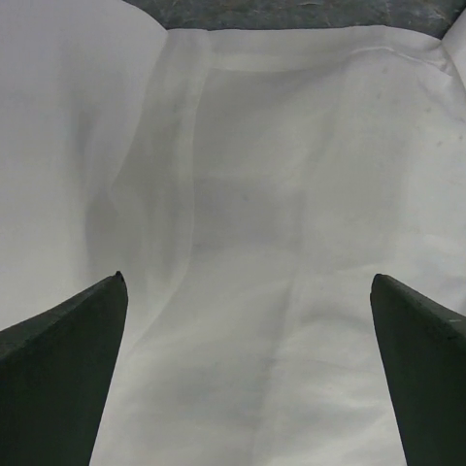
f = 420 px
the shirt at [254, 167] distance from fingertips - 0.078 m
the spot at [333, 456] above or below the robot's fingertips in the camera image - below
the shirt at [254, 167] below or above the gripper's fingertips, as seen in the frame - above
